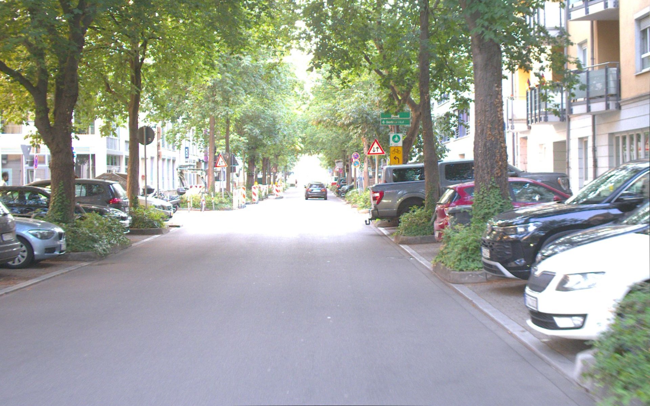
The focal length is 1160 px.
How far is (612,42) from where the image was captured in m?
35.2

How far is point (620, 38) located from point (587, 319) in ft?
88.9

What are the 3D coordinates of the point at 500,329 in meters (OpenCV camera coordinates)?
(1.87, 1.37, 12.22)

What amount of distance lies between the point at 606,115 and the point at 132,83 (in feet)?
50.9

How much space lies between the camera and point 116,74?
3565 centimetres

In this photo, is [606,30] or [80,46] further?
[606,30]

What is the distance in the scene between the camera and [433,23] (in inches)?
1132

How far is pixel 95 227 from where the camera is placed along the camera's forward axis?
25.3 metres

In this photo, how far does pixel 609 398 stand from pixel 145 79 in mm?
29199

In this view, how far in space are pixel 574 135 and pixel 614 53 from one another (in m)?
5.56

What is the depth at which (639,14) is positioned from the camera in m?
31.9

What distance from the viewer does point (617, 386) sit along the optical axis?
782 centimetres

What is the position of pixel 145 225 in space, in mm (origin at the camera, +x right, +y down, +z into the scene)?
(-5348, 793, 34927)

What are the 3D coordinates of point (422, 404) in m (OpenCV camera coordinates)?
(0.69, 1.41, 8.02)

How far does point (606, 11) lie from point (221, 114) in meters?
30.2

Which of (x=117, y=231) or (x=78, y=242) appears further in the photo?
(x=117, y=231)

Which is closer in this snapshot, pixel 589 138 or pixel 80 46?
pixel 80 46

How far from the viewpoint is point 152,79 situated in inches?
1386

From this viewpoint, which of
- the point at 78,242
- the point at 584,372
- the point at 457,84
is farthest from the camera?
the point at 457,84

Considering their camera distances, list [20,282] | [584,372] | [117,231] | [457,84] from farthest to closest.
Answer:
[457,84] > [117,231] > [20,282] > [584,372]

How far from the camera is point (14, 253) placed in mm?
19533

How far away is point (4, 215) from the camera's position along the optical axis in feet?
63.8

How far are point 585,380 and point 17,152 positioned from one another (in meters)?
55.4
